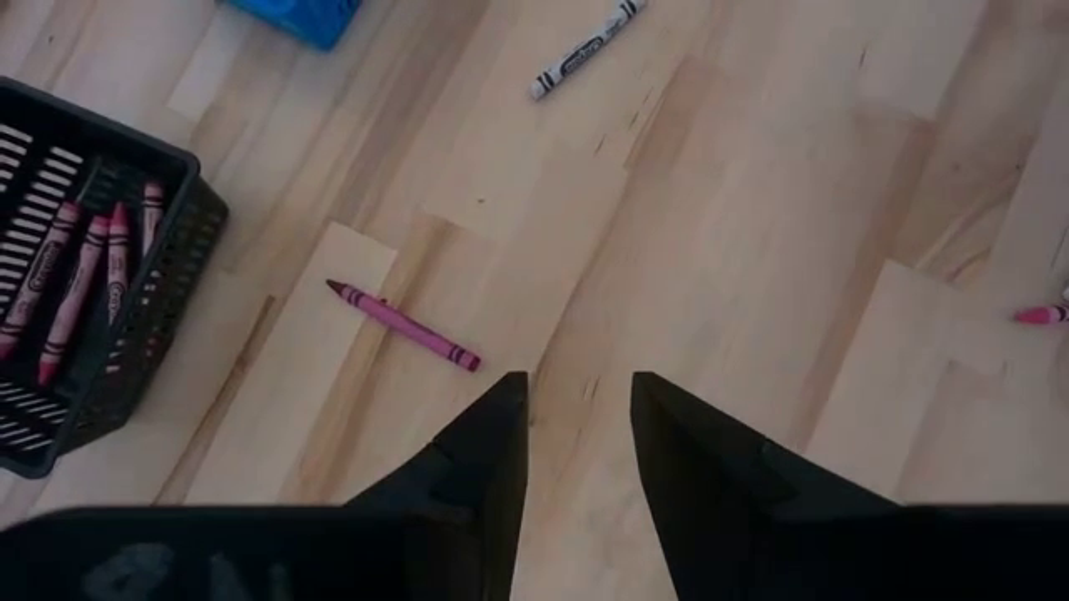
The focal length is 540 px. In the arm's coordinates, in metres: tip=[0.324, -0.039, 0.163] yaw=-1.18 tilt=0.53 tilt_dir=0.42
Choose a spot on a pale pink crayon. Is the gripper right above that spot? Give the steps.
Pale pink crayon: at (64, 219)
Spot straight below the gripper: (565, 403)
Offset right in the picture ≈ -0.269 m
Offset up in the picture ≈ 0.097 m
Picture right, in the arm's axes = (cos(yaw), sin(yaw)) = (cos(-1.18), sin(-1.18)) = (0.381, -0.925)
Picture up, in the arm's axes = (-sin(yaw), cos(yaw)) = (0.925, 0.381)
Move = offset right × picture right + offset up × picture up = -0.269 × (0.381, -0.925) + 0.097 × (0.925, 0.381) = (-0.013, 0.286) m
Goal = tip + move = (0.324, -0.039) + (-0.013, 0.286) = (0.311, 0.247) m
Length of the move = √((-0.013)² + 0.286²) = 0.286 m
Lined up (within 0.02 m)? 0.286 ≥ 0.02, so no
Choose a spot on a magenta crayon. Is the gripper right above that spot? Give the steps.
Magenta crayon: at (413, 331)
Spot straight below the gripper: (565, 403)
Offset right in the picture ≈ -0.078 m
Offset up in the picture ≈ 0.036 m
Picture right, in the arm's axes = (cos(yaw), sin(yaw)) = (cos(-1.18), sin(-1.18)) = (0.381, -0.925)
Picture up, in the arm's axes = (-sin(yaw), cos(yaw)) = (0.925, 0.381)
Move = offset right × picture right + offset up × picture up = -0.078 × (0.381, -0.925) + 0.036 × (0.925, 0.381) = (0.004, 0.086) m
Goal = tip + move = (0.324, -0.039) + (0.004, 0.086) = (0.328, 0.047) m
Length of the move = √(0.004² + 0.086²) = 0.086 m
Lined up (within 0.02 m)? 0.086 ≥ 0.02, so no
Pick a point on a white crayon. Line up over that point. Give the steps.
White crayon: at (585, 50)
Spot straight below the gripper: (565, 403)
Offset right in the picture ≈ 0.011 m
Offset up in the picture ≈ 0.187 m
Picture right, in the arm's axes = (cos(yaw), sin(yaw)) = (cos(-1.18), sin(-1.18)) = (0.381, -0.925)
Picture up, in the arm's axes = (-sin(yaw), cos(yaw)) = (0.925, 0.381)
Move = offset right × picture right + offset up × picture up = 0.011 × (0.381, -0.925) + 0.187 × (0.925, 0.381) = (0.177, 0.061) m
Goal = tip + move = (0.324, -0.039) + (0.177, 0.061) = (0.501, 0.022) m
Length of the move = √(0.177² + 0.061²) = 0.187 m
Lined up to begin with (within 0.02 m)? 0.187 ≥ 0.02, so no
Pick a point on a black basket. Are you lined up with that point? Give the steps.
Black basket: at (79, 157)
Spot straight below the gripper: (565, 403)
Offset right in the picture ≈ -0.263 m
Offset up in the picture ≈ 0.130 m
Picture right, in the arm's axes = (cos(yaw), sin(yaw)) = (cos(-1.18), sin(-1.18)) = (0.381, -0.925)
Picture up, in the arm's axes = (-sin(yaw), cos(yaw)) = (0.925, 0.381)
Move = offset right × picture right + offset up × picture up = -0.263 × (0.381, -0.925) + 0.130 × (0.925, 0.381) = (0.020, 0.293) m
Goal = tip + move = (0.324, -0.039) + (0.020, 0.293) = (0.344, 0.254) m
Length of the move = √(0.020² + 0.293²) = 0.294 m
Lined up (within 0.02 m)? 0.294 ≥ 0.02, so no
